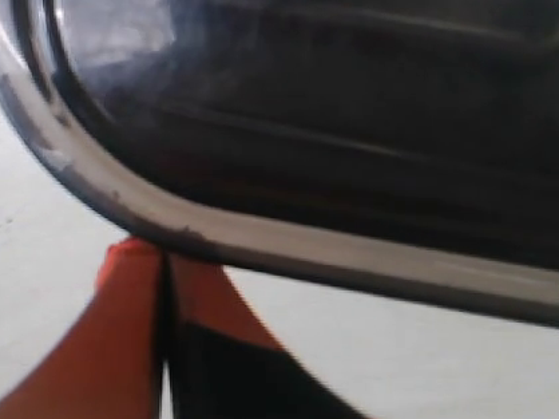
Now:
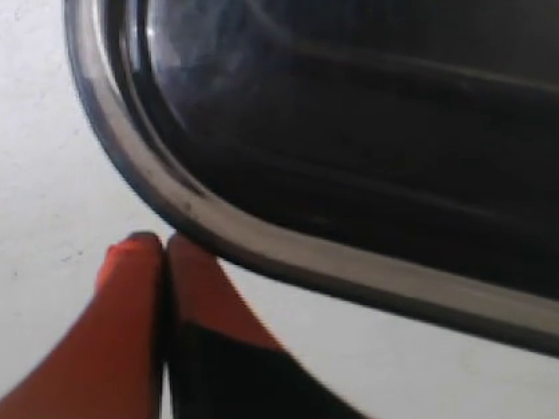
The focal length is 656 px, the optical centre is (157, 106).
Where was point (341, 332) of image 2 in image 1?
[273, 283]
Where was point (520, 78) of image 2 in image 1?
[432, 18]
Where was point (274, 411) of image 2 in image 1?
on the gripper
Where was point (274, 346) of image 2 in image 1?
on the gripper
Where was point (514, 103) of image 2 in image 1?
[427, 45]
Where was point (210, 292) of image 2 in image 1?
on the gripper
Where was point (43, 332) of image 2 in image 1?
out of view
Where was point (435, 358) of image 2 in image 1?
[364, 303]
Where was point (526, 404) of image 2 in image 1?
[454, 344]
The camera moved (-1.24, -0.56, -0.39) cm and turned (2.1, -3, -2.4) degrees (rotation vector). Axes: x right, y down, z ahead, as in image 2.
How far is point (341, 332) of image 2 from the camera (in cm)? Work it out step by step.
In image 1: (273, 283)
Lens distortion: small
With the camera's turn undone = (273, 283) rotated by (-2.1, 3, 2.4) degrees = (302, 317)
Parallax in x = 302 − 341 = -39 px
Pixels from centre = 302 − 157 = 145 px
Depth = (focal length × move right − pixels from centre × move ahead) / parallax = (656 × (-1.24) − 145 × (-0.39)) / (-39) = (-813.44 − (-56.55)) / (-39) = -756.89 / (-39) = 19.4 cm
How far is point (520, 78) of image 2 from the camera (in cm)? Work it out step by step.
In image 1: (432, 18)
Lens distortion: small
With the camera's turn undone = (432, 18) rotated by (-2.1, 3, 2.4) degrees = (475, 53)
Parallax in x = 475 − 520 = -45 px
Pixels from centre = 475 − 157 = 318 px
Depth = (focal length × move right − pixels from centre × move ahead) / parallax = (656 × (-1.24) − 318 × (-0.39)) / (-45) = (-813.44 − (-124.02)) / (-45) = -689.42 / (-45) = 15.3 cm
